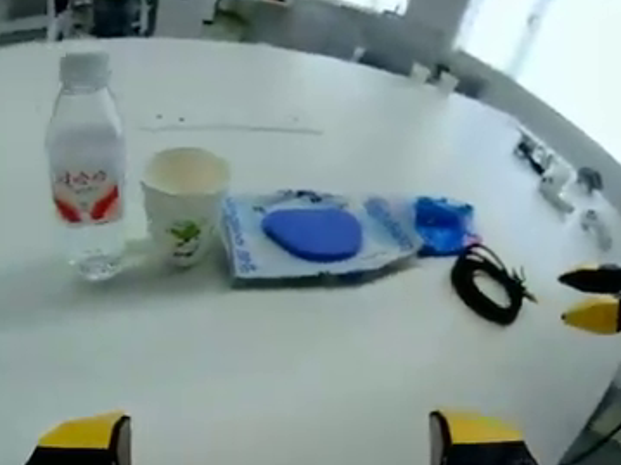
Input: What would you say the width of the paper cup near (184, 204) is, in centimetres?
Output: Roughly 5.8 cm
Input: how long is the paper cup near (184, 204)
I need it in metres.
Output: Roughly 0.093 m
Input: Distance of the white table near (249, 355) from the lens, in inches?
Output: Roughly 10.3 in
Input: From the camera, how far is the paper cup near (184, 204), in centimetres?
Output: Roughly 25.1 cm
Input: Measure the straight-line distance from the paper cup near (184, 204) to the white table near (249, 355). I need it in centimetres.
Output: Roughly 11.8 cm
